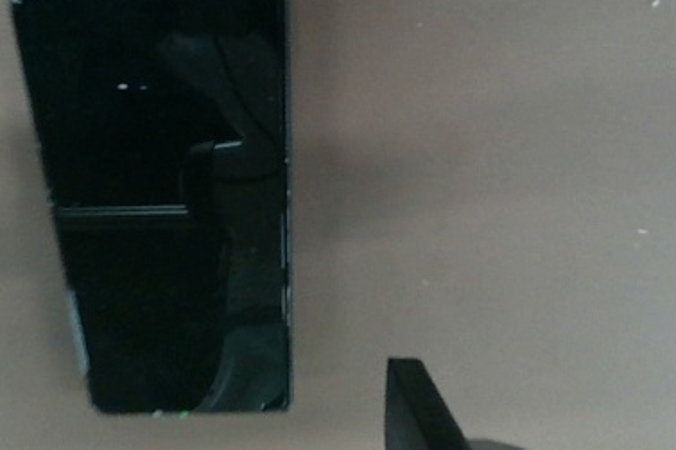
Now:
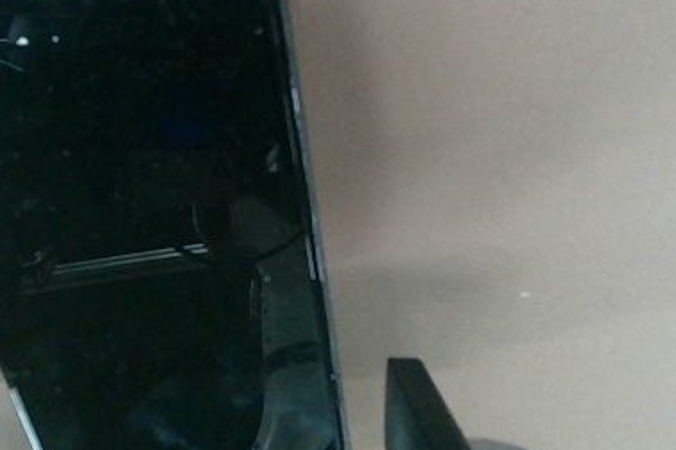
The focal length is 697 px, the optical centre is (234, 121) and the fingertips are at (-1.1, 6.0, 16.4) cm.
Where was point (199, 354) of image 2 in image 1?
[195, 298]
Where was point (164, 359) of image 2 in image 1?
[175, 297]
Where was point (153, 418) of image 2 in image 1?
[163, 337]
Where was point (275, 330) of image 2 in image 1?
[240, 292]
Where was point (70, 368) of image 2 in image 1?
[113, 293]
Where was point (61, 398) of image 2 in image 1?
[104, 313]
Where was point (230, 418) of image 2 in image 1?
[207, 345]
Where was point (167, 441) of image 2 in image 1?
[170, 357]
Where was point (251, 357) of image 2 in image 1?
[218, 310]
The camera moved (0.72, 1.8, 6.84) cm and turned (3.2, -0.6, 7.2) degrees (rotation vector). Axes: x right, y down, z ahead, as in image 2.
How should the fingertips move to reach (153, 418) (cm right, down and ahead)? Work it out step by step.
Same point in image 1: (163, 337)
Lens distortion: small
Without the rotation = (163, 337) rotated by (-3.2, 0.6, -7.2) degrees = (200, 387)
Parallax in x = 200 - 153 = 47 px
Pixels from centre = 200 - 234 = -34 px
Depth = (focal length × move right - pixels from centre × move ahead) / parallax = (697 × 0.72 - (-34) × 6.84) / 47 = (501.84 - (-232.56)) / 47 = 734.4 / 47 = 15.6 cm
Right of the camera = (x - centre x) × depth / focal length = (153 - 234) × 15.6 / 697 = -1.8 cm
Down from the camera = (y - centre y) × depth / focal length = (418 - 121) × 15.6 / 697 = 6.6 cm
From the fingertips = (right, down, depth) - fingertips = (-1.8, 6.6, 15.6) - (-1.1, 6.0, 16.4) = (-0.7, 0.6, -0.8) cm
If I closed now, would that point be between the fingertips? yes
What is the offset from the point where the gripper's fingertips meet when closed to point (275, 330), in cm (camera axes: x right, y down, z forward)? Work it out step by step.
Same point in image 1: (240, 292)
Lens distortion: small
Without the rotation = (240, 292) rotated by (-3.2, 0.6, -7.2) degrees = (272, 331)
Parallax in x = 272 - 275 = -3 px, too small to triangulate
Depth by eye ≈ 14.5 cm
Right of the camera = (x - centre x) × depth / focal length = (275 - 234) × 14.5 / 697 = 0.9 cm
Down from the camera = (y - centre y) × depth / focal length = (330 - 121) × 14.5 / 697 = 4.3 cm
From the fingertips = (right, down, depth) - fingertips = (0.9, 4.3, 14.5) - (-1.1, 6.0, 16.4) = (2.0, -1.7, -1.9) cm
If I closed now, would that point be between the fingertips? maybe
